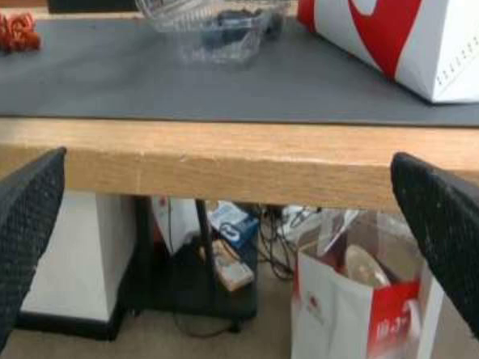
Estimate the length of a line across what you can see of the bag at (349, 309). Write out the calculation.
Physical span ≈ 29.5 cm
Endpoints: (292, 308), (417, 312)
Apparent span = sqrt((417 - 292)^2 + (312 - 308)^2) = 125 px
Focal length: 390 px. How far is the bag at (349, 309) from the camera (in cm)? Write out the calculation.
Distance from the camera = focal length * physical span / apparent span = 390 * 29.5 / 125 = 92.0 cm
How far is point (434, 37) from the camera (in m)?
0.26
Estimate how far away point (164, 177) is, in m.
0.23
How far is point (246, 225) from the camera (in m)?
1.46
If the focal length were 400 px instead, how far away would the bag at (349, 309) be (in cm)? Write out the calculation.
Distance from the camera = focal length * physical span / apparent span = 400 * 29.5 / 125 = 94.4 cm
